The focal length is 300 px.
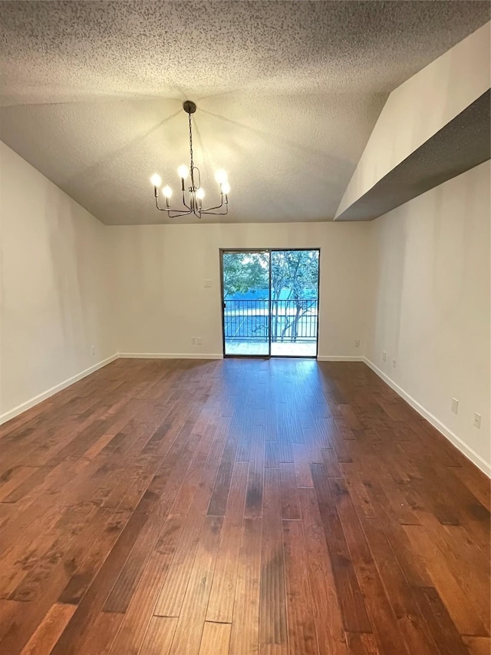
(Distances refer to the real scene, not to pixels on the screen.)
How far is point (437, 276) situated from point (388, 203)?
1.23 m

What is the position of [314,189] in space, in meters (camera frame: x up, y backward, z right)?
(1.81, -3.95, 0.91)

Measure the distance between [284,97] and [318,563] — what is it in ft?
10.8

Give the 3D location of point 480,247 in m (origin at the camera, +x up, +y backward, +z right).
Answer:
(0.60, -2.25, 1.76)

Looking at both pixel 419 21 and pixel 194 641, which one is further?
pixel 419 21

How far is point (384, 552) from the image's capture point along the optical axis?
1559 mm

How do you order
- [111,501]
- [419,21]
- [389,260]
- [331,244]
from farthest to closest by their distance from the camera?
1. [331,244]
2. [389,260]
3. [111,501]
4. [419,21]

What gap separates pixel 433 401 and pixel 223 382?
2452 mm

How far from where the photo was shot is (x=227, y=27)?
1682 mm

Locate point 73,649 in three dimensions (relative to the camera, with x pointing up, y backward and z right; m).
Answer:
(-1.24, -1.16, -0.66)

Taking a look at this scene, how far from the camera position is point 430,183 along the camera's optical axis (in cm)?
275

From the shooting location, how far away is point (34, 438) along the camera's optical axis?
2.73m

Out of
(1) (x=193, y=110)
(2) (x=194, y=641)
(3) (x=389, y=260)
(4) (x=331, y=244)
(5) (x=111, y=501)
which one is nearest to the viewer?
(2) (x=194, y=641)

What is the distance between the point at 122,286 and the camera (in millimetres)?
5289

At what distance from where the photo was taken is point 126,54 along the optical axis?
6.36 ft

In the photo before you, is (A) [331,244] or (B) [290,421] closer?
(B) [290,421]

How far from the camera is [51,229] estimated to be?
12.4 feet

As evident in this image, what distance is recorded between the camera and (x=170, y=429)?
2869mm

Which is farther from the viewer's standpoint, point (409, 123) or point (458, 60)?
point (409, 123)

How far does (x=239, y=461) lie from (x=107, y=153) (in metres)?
3.48

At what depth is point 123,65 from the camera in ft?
6.76

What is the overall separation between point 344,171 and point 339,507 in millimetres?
3421

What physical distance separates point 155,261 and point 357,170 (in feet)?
11.1
